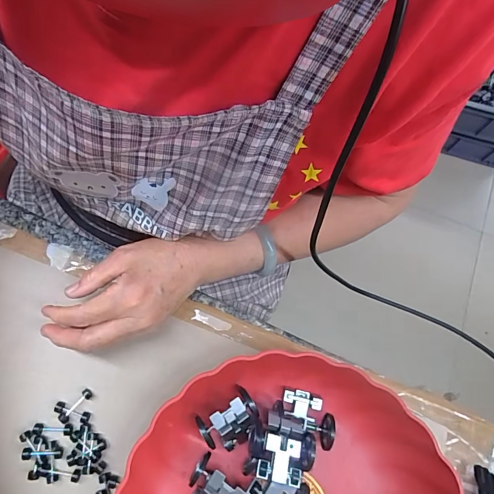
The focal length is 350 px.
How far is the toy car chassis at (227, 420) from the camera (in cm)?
28.3
